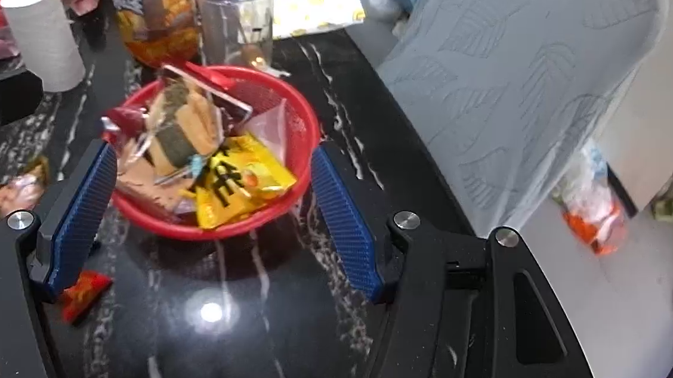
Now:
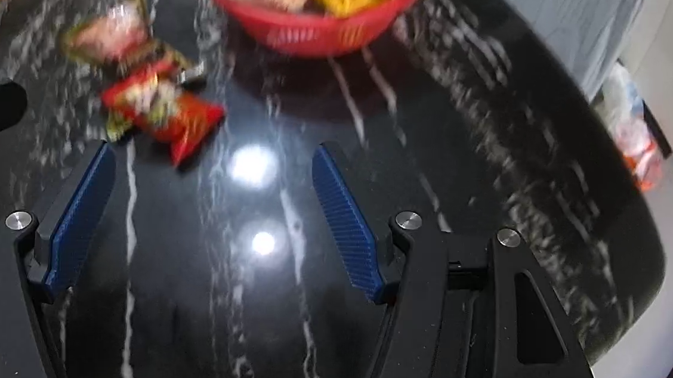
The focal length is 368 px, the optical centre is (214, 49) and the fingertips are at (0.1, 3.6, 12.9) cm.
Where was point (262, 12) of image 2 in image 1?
[139, 209]
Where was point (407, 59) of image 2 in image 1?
[295, 238]
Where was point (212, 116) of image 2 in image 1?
[99, 286]
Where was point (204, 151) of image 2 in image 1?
[91, 312]
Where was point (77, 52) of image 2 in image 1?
out of view
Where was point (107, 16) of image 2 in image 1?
[11, 184]
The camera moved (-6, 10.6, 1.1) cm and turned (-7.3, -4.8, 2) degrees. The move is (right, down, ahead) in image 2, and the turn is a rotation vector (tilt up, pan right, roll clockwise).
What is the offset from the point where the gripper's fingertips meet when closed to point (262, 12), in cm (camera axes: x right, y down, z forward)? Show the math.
Match in image 1: (139, 209)
Lens distortion: too large to triangulate
Depth ~ 24.0 cm
Right of the camera = (x - centre x) * depth / focal length = (262 - 214) * 24.0 / 368 = 3.1 cm
Down from the camera = (y - centre y) * depth / focal length = (12 - 49) * 24.0 / 368 = -2.4 cm
Offset = (right, down, depth) - fingertips = (3.1, -2.4, 24.0) - (0.1, 3.6, 12.9) = (3.0, -6.0, 11.1) cm
Between the fingers? no
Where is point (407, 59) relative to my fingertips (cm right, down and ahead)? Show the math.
Match in image 1: (295, 238)
Lens distortion: too large to triangulate
Depth ~ 25.7 cm
Right of the camera ~ 14.9 cm
Down from the camera ~ 0.8 cm
Offset = (right, down, depth) - fingertips = (14.9, 0.8, 25.7) - (0.1, 3.6, 12.9) = (14.8, -2.8, 12.8) cm
Between the fingers? no
